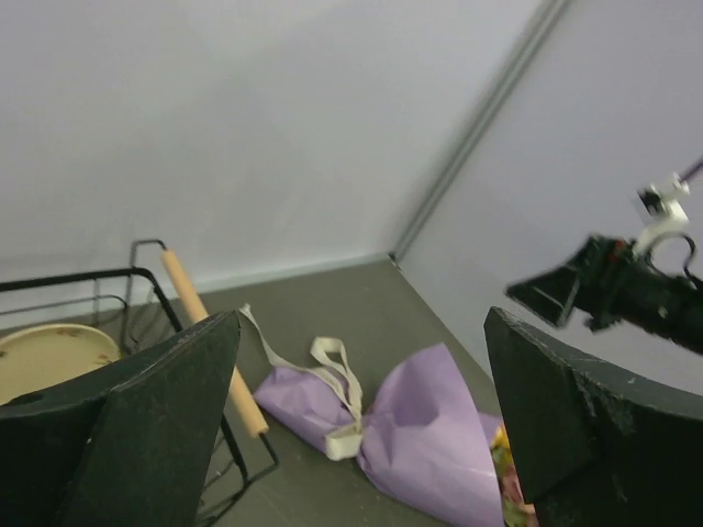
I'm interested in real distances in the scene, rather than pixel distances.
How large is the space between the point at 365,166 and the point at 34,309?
0.584 metres

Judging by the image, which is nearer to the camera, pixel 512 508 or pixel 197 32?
pixel 197 32

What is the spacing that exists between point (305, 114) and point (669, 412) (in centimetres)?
66.3

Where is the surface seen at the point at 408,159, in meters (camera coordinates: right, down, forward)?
(0.106, -0.218, 0.897)

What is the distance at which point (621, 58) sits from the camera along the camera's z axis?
729 mm

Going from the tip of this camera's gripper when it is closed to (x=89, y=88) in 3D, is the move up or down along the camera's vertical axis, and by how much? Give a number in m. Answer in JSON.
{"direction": "up", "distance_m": 0.212}

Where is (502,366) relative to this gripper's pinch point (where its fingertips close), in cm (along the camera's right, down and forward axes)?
(4.3, 1.2, -1.8)

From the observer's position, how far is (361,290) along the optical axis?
953 millimetres

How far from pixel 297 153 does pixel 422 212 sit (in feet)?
1.464

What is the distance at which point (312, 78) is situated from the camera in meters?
0.623

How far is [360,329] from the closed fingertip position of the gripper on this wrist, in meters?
0.721

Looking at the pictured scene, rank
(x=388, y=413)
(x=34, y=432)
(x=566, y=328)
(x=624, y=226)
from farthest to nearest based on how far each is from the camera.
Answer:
1. (x=566, y=328)
2. (x=624, y=226)
3. (x=388, y=413)
4. (x=34, y=432)

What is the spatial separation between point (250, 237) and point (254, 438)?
13.81 inches

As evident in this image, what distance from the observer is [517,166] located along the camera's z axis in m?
0.887

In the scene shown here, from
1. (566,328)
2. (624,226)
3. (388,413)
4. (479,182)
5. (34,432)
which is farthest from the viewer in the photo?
(479,182)

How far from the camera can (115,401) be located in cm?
7.7

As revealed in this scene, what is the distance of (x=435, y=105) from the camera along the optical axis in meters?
0.824

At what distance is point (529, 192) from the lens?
877mm

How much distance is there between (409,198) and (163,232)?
21.86 inches

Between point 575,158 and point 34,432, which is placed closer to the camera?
point 34,432

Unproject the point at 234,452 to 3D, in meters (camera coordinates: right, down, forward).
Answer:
(-0.126, 0.194, 0.438)

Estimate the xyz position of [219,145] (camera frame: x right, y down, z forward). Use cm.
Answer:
(-19.7, -17.0, 61.1)

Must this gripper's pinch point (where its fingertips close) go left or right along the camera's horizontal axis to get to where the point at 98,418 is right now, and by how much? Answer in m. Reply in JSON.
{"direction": "left", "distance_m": 0.045}

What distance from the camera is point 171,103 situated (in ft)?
1.740

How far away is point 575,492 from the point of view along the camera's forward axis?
86mm

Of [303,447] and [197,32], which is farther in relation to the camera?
[303,447]

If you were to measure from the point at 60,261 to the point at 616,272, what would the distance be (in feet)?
2.269
